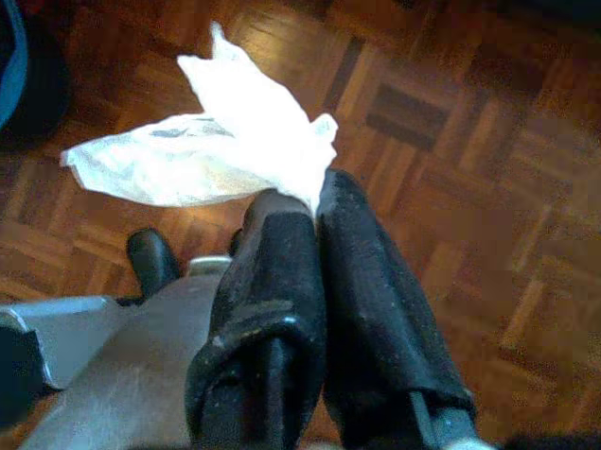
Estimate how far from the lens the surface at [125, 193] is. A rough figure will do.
It's roughly 0.11 m from the lens.

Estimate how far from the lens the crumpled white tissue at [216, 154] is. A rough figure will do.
It's roughly 0.09 m from the lens.

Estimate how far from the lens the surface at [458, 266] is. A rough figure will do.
It's roughly 0.69 m from the lens.

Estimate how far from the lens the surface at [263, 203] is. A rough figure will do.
It's roughly 0.08 m from the lens.

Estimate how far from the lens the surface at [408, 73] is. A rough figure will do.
It's roughly 0.64 m from the lens.

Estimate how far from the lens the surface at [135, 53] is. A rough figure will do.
It's roughly 0.63 m from the lens.

